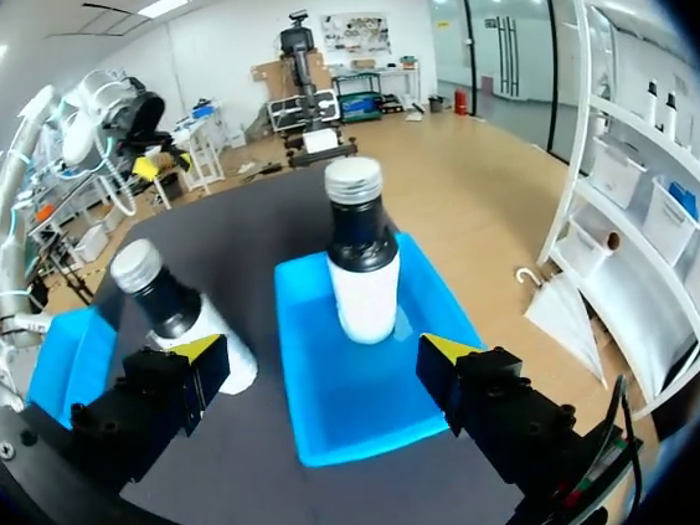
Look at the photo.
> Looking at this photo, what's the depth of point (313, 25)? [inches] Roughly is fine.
Close to 110 in.
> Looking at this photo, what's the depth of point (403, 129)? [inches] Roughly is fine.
Close to 121 in.
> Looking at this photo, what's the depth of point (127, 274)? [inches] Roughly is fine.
Close to 5 in.
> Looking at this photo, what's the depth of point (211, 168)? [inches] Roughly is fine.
Close to 101 in.
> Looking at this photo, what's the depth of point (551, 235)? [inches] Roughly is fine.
Close to 43 in.
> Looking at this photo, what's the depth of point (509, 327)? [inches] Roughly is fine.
Close to 42 in.
